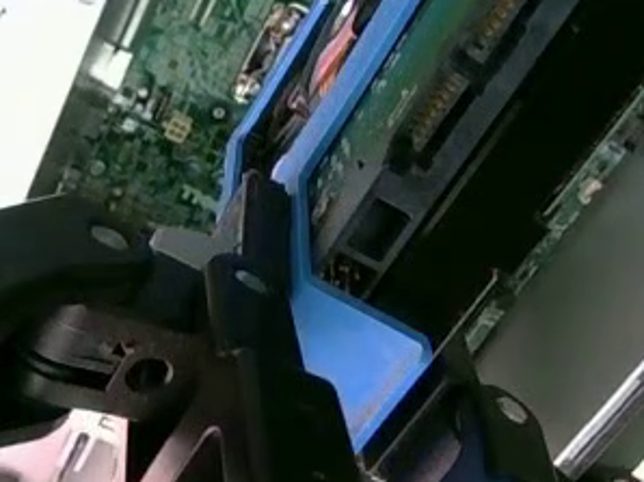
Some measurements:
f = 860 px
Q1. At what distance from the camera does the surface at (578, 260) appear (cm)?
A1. Roughly 44.8 centimeters.

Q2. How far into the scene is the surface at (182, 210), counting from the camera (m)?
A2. Roughly 0.456 meters.

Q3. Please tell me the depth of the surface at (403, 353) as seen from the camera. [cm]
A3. It's roughly 13.1 centimeters from the lens.

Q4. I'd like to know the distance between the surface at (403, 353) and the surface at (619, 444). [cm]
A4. 24.1 centimeters

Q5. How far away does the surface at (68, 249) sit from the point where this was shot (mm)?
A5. About 103 millimeters.

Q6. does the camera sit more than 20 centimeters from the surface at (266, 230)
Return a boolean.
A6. false

